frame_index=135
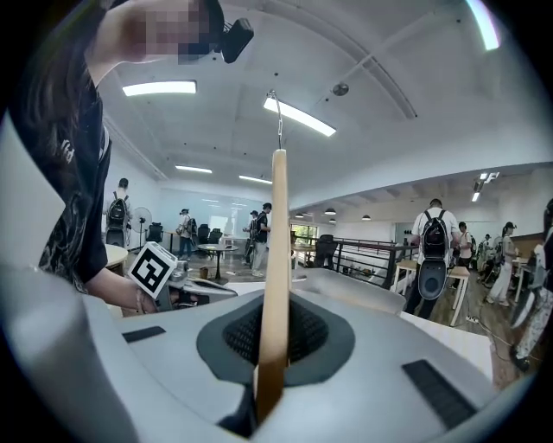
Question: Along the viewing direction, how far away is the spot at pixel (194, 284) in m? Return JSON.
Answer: {"value_m": 0.19}

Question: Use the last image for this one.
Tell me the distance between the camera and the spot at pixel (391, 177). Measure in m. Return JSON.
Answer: {"value_m": 2.18}

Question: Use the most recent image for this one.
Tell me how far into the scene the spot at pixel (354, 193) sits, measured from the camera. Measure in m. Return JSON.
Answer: {"value_m": 3.13}

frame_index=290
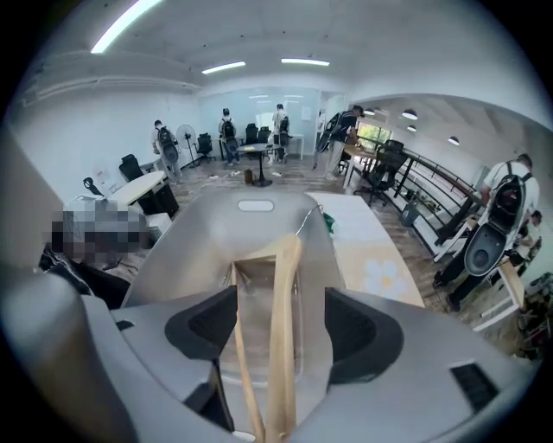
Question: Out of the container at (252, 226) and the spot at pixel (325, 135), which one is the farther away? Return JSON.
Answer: {"value": "spot at pixel (325, 135)"}

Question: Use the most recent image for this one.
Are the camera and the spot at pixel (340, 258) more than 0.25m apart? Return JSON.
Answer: {"value": true}

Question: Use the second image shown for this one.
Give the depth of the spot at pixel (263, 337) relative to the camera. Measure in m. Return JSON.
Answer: {"value_m": 0.25}

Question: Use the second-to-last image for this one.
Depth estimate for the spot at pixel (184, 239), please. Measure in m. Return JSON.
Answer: {"value_m": 3.72}

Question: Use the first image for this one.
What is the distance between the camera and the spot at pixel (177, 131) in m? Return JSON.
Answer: {"value_m": 3.21}

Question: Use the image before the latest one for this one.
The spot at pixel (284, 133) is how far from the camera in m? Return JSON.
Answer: {"value_m": 3.48}

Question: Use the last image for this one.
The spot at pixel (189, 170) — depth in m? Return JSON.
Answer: {"value_m": 3.83}

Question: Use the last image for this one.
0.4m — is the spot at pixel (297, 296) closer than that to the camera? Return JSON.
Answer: {"value": true}

